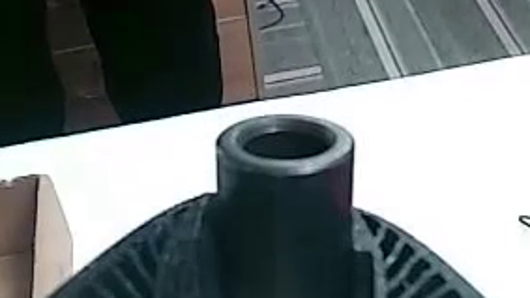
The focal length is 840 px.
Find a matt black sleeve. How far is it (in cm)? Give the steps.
Location: (281, 214)
Opposite edges: (220, 255), (353, 255)
Size in the image = 353 - 220 = 133 px
Physical size: about 2.1 cm
Depth = focal length * physical size / size in the image = 840 * 2.1 / 133 = 13.3 cm
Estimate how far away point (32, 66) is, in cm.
100.9
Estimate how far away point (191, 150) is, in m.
0.458
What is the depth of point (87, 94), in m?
1.292
